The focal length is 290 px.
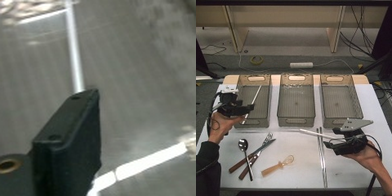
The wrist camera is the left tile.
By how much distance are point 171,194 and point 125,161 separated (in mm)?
40

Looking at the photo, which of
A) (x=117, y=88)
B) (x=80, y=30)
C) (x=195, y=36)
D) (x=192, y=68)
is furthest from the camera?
(x=80, y=30)

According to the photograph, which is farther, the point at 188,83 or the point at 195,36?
the point at 188,83

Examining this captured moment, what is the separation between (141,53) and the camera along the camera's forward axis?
25.9 centimetres

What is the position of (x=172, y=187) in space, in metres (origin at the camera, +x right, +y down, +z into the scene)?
(0.053, 0.063, 0.197)

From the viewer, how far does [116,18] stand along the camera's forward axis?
28.1cm

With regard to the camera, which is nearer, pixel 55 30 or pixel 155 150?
pixel 155 150

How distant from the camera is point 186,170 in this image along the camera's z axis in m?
0.20

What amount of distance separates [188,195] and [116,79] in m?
0.11

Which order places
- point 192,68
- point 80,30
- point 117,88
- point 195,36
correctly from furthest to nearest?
point 80,30, point 117,88, point 192,68, point 195,36

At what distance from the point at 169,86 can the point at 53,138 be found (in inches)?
7.15

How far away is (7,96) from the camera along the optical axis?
0.24 meters

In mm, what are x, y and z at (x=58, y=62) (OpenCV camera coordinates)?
(-32, -31, 257)

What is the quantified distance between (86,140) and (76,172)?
1.2cm

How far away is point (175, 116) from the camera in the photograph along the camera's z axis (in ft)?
0.74

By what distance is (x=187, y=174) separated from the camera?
0.20m

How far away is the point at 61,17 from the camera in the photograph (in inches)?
11.19

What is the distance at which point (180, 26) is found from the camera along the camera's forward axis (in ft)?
0.69

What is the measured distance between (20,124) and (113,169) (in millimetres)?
78

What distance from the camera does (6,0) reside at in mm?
297

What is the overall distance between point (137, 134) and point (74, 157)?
150mm

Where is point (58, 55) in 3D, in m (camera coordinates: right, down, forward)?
(-0.033, -0.037, 0.260)

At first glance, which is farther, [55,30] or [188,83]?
[55,30]
